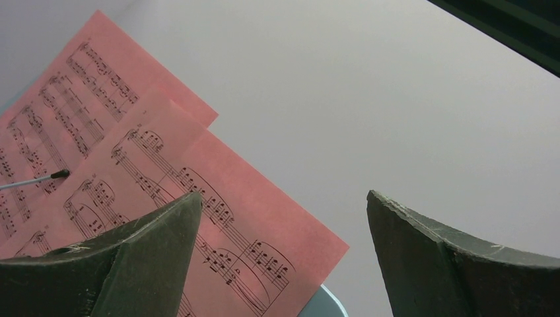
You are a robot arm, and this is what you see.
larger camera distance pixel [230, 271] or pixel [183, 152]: Pixel [183, 152].
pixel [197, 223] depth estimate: 0.143 m.
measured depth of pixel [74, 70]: 0.280 m.
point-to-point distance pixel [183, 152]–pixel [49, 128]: 0.151 m.
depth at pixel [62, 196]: 0.232 m.
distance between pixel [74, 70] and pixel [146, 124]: 0.120 m.
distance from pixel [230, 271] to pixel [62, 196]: 0.161 m.
